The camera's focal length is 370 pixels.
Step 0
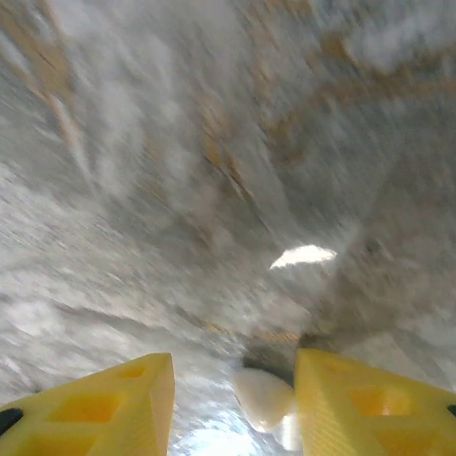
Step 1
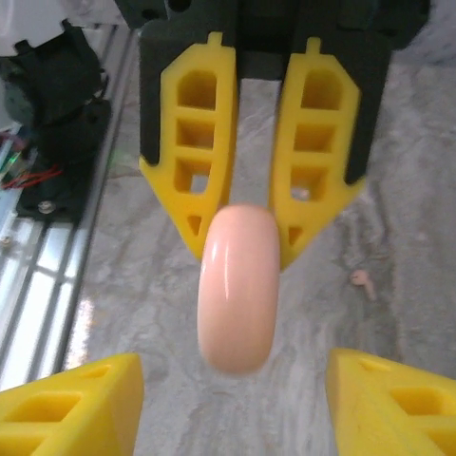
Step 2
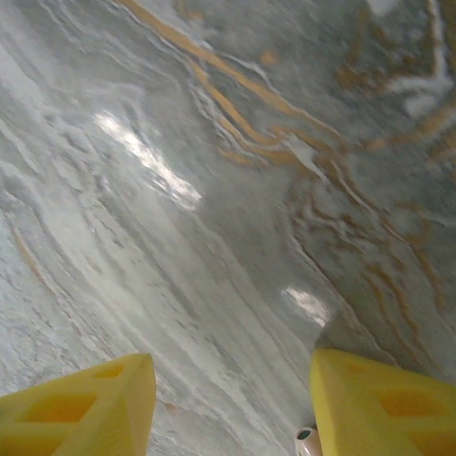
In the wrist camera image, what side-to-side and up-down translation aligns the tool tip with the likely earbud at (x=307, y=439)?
Right 0.021 meters, then down 0.027 meters
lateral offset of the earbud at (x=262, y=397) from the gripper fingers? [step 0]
Right 0.007 meters
